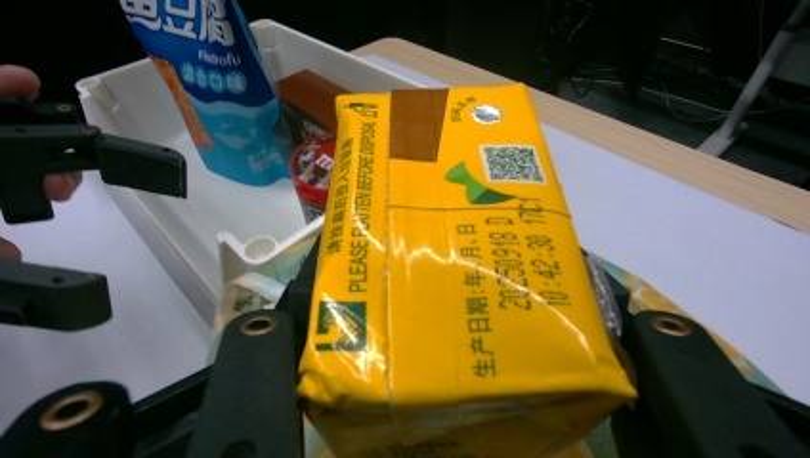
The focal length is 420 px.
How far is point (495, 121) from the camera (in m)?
0.10
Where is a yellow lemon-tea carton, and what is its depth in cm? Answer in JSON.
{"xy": [449, 258], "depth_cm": 7.3}
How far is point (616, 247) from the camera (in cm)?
30.8
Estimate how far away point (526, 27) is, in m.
1.43
